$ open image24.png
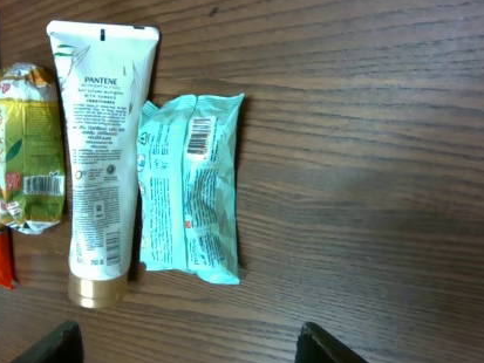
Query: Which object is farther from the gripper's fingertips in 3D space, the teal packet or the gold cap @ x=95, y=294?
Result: The gold cap.
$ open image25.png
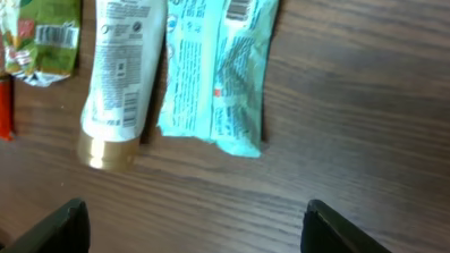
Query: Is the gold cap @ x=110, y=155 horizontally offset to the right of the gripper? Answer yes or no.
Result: No.
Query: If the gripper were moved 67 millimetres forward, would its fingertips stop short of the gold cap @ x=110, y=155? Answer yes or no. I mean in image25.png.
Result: Yes.
